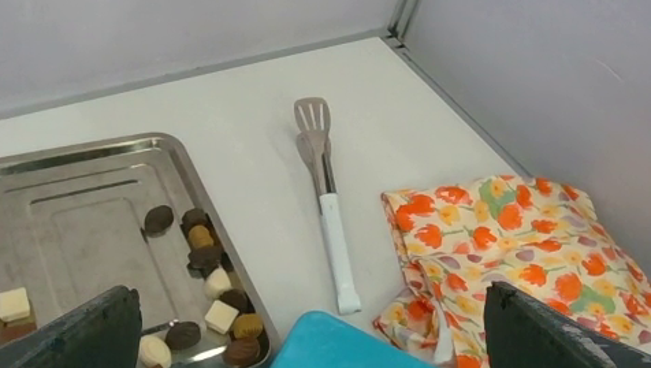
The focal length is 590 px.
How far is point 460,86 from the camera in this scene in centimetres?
105.3

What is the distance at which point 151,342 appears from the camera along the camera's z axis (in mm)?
559

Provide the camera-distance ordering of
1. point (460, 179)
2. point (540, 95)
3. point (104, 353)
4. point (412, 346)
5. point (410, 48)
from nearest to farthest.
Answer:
point (104, 353)
point (412, 346)
point (460, 179)
point (540, 95)
point (410, 48)

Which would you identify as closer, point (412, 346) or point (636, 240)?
point (412, 346)

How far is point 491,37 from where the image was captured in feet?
3.193

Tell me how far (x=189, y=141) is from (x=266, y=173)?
108 mm

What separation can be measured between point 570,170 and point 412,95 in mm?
273

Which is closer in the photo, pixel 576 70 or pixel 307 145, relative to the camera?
pixel 307 145

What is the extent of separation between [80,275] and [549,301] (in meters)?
0.542

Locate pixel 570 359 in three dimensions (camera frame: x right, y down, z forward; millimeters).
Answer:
(41, 29, 97)

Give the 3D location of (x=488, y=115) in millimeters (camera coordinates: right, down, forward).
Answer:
(278, -115, 1021)

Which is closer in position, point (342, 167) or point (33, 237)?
point (33, 237)

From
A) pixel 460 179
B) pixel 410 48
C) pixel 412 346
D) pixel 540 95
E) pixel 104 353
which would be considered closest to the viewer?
pixel 104 353

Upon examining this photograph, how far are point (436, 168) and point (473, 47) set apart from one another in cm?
27.2

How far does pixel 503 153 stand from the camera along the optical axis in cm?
94.7

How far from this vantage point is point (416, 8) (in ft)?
3.537

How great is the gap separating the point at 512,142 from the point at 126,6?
0.633m

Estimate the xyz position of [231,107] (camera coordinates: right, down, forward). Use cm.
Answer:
(-13.1, -10.6, 83.2)

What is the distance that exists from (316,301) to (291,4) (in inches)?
19.11

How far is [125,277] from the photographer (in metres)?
0.614

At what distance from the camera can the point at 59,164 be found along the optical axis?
69.1 centimetres

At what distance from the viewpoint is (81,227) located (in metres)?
0.640

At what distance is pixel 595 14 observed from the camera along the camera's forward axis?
0.828m
